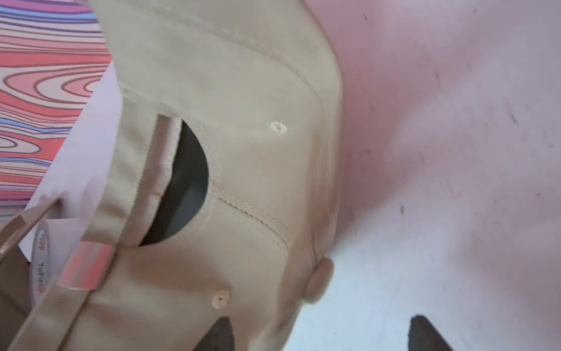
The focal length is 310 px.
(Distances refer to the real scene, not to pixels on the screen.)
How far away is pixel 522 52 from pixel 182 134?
164 millimetres

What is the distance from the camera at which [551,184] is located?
0.284 feet

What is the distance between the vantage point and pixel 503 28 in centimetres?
9.7

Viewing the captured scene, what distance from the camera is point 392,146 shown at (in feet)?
0.426

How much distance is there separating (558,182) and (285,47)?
10.1 cm

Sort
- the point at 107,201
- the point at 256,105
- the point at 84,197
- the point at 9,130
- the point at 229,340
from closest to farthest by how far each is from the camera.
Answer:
the point at 229,340
the point at 256,105
the point at 107,201
the point at 84,197
the point at 9,130

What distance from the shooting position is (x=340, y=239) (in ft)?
0.490

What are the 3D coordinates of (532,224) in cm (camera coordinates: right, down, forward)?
(8.3, 1.5, 9.0)

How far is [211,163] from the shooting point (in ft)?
0.575

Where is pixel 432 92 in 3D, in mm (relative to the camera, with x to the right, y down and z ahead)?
(63, -32, 116)

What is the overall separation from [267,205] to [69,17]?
15.48 inches

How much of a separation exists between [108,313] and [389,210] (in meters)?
0.155

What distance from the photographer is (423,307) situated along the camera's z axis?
117mm

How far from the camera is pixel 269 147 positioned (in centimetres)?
15.1

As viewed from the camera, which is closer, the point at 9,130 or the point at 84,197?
the point at 84,197

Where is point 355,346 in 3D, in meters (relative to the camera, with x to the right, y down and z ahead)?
(0.035, 0.072, 0.140)

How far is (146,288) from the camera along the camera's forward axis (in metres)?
0.182

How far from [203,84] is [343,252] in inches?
3.85

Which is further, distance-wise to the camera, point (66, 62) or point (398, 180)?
point (66, 62)

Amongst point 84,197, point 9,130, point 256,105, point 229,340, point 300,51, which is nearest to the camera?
point 229,340

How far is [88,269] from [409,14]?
0.206m

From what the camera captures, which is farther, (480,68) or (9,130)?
(9,130)

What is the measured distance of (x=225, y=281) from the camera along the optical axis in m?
0.176
